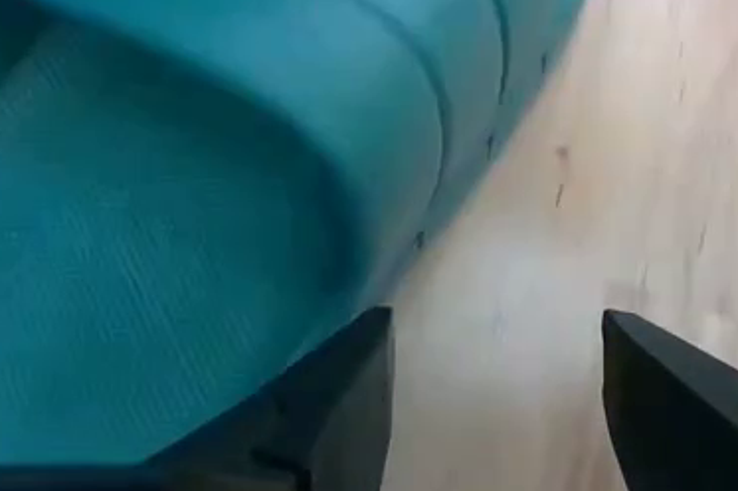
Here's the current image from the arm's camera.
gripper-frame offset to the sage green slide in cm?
Left: 3.8 centimetres; up: 4.9 centimetres; back: 0.3 centimetres

